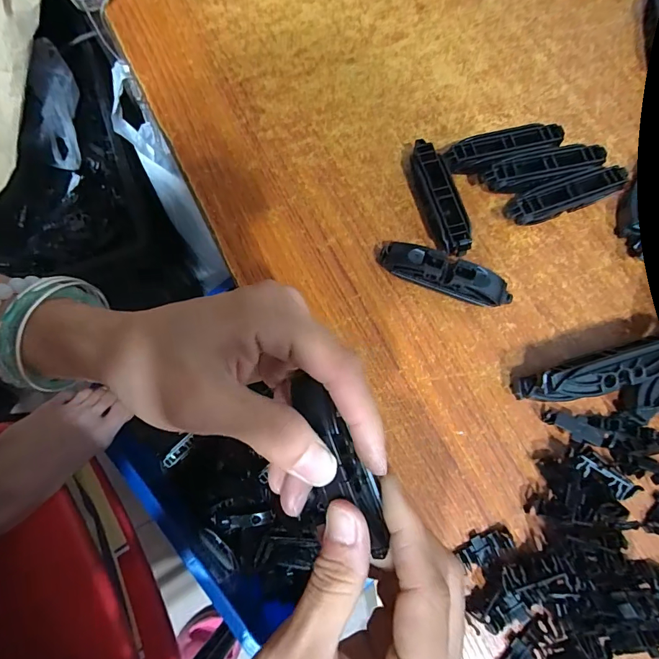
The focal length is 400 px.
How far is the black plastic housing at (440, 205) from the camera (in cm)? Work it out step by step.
Edge pixels: (415, 141), (462, 255)
Physical size ≈ 7.9 cm
Apparent size = √((462 − 415)² + (255 − 141)²) = 123 px
Depth = focal length × physical size / apparent size = 400 × 7.9 / 123 = 25.7 cm
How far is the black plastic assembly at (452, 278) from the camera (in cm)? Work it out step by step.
Edge pixels: (376, 249), (512, 298)
Physical size ≈ 8.7 cm
Apparent size = √((512 − 376)² + (298 − 249)²) = 145 px
Depth = focal length × physical size / apparent size = 400 × 8.7 / 145 = 24.0 cm
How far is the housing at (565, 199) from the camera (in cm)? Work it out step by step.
Edge pixels: (505, 217), (628, 173)
Physical size ≈ 8.4 cm
Apparent size = √((628 − 505)² + (217 − 173)²) = 131 px
Depth = focal length × physical size / apparent size = 400 × 8.4 / 131 = 25.6 cm
